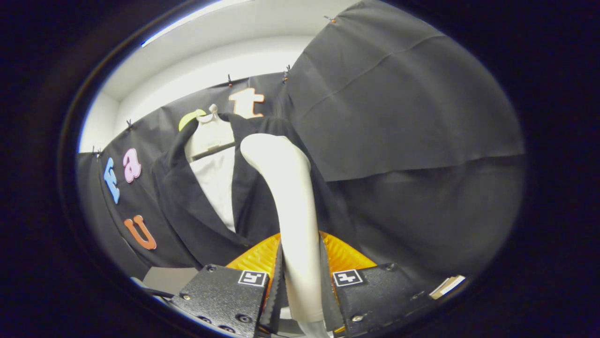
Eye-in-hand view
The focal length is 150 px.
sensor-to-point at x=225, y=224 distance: 261 millimetres.
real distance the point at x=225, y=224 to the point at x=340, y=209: 278 millimetres.
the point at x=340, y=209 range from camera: 375 millimetres.
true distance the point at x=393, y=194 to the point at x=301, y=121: 591 millimetres.
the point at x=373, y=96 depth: 363 millimetres.
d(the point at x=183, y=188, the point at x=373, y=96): 562 millimetres.
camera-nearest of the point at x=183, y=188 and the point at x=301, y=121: The point at x=183, y=188.
